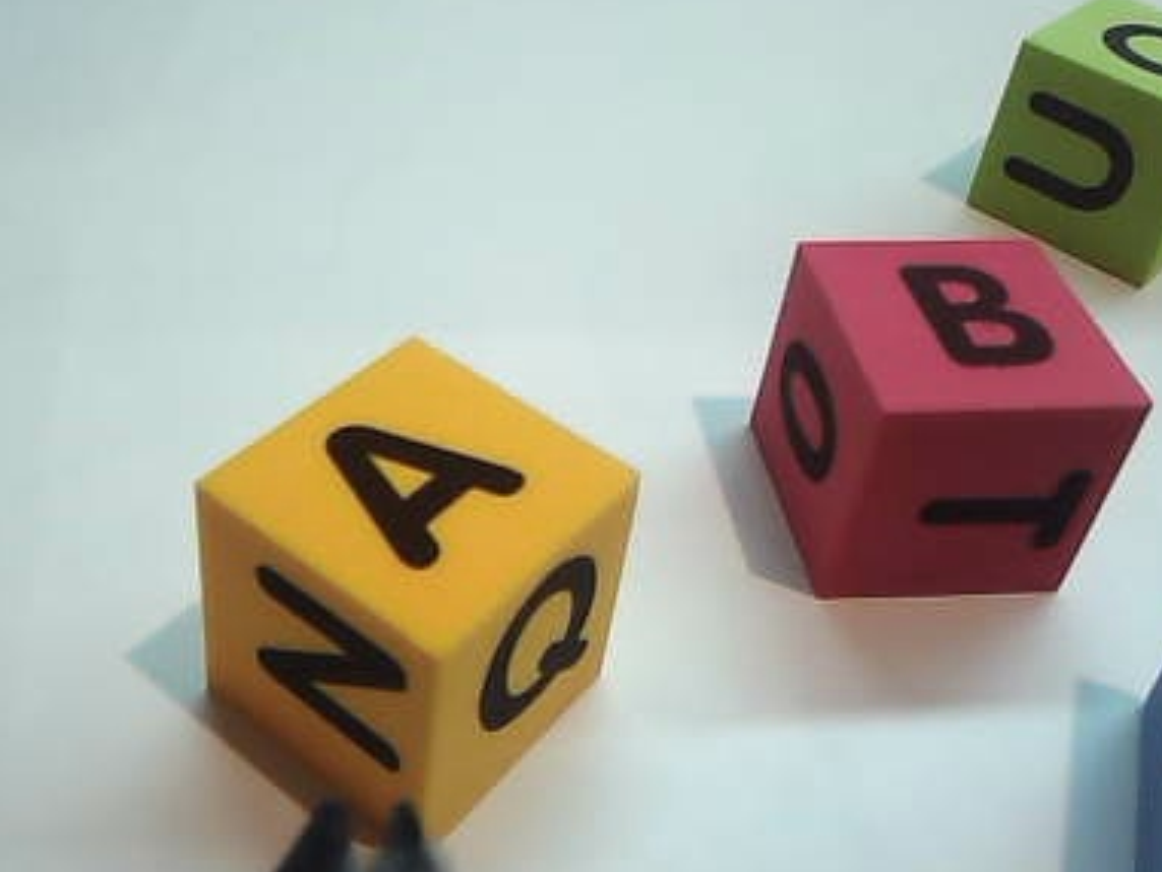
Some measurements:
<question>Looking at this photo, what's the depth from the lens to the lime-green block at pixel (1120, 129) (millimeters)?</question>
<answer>~347 mm.</answer>
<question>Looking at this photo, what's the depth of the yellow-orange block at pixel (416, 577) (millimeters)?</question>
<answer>~198 mm.</answer>
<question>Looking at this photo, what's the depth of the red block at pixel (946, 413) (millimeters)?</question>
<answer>~239 mm.</answer>
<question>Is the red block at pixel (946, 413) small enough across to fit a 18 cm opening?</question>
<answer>Yes.</answer>
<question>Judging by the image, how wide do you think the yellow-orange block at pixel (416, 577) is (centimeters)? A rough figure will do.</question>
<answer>~8 cm.</answer>
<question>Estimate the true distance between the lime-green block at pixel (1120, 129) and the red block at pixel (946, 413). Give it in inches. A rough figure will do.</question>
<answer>~6 in.</answer>
